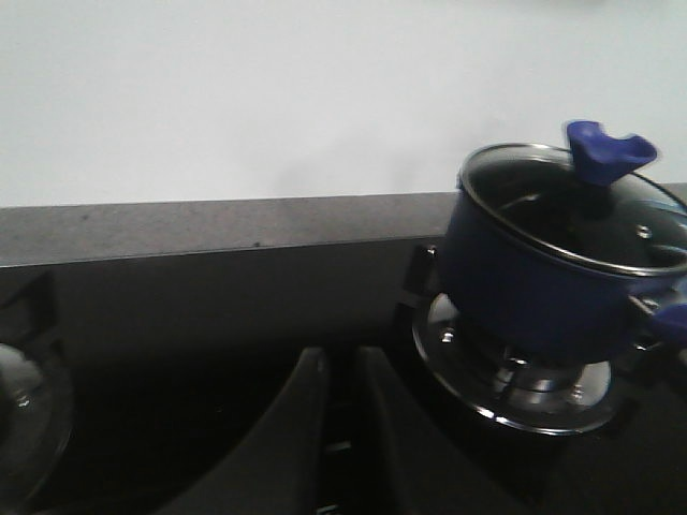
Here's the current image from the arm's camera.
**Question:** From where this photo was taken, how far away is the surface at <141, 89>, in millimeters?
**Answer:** Roughly 487mm from the viewpoint.

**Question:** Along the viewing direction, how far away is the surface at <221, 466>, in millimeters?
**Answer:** It's roughly 69mm from the lens.

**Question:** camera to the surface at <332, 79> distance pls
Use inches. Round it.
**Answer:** Looks like 21in.

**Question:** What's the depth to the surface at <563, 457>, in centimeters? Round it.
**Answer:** It's about 36cm away.

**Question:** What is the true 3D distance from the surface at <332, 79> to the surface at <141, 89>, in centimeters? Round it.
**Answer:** Roughly 18cm.

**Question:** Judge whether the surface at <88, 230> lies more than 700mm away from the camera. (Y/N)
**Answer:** N

